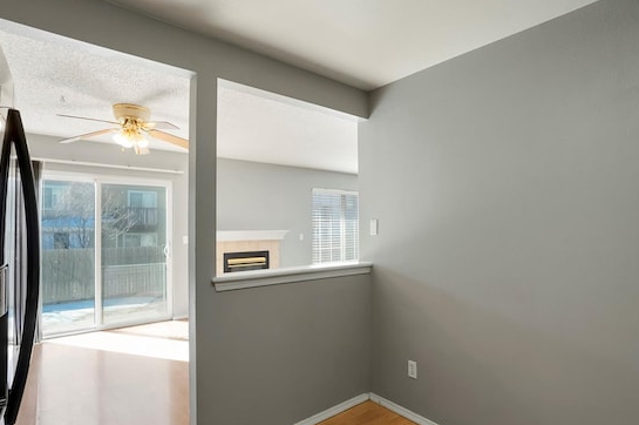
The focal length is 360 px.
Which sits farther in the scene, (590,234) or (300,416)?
(300,416)

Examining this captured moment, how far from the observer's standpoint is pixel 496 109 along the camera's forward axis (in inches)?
79.3

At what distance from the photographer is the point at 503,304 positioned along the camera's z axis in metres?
1.97

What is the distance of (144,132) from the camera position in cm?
330

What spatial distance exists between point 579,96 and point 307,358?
7.07ft

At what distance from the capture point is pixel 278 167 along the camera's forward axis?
20.6 feet

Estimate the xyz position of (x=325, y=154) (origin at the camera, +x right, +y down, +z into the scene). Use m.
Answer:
(0.10, -0.86, 5.31)

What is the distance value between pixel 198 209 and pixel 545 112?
191cm

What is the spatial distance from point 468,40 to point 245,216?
14.8ft

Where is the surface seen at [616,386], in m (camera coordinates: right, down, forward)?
(1.36, 0.80, 1.56)

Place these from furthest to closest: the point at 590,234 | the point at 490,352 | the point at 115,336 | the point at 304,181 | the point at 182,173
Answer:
the point at 304,181 → the point at 182,173 → the point at 115,336 → the point at 490,352 → the point at 590,234

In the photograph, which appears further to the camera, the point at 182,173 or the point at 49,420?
the point at 182,173

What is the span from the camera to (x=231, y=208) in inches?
226

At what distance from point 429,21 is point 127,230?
4.73m

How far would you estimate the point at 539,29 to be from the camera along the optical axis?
1.83 metres

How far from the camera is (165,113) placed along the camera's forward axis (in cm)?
351

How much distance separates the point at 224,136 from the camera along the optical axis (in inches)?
168

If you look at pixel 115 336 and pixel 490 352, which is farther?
pixel 115 336

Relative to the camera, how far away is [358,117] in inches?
108

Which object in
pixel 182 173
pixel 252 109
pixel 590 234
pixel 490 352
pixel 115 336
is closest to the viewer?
pixel 590 234

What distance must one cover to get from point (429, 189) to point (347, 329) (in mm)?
1163

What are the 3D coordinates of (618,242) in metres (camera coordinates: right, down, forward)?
(1.37, 0.14, 1.57)

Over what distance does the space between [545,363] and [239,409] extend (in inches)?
66.8
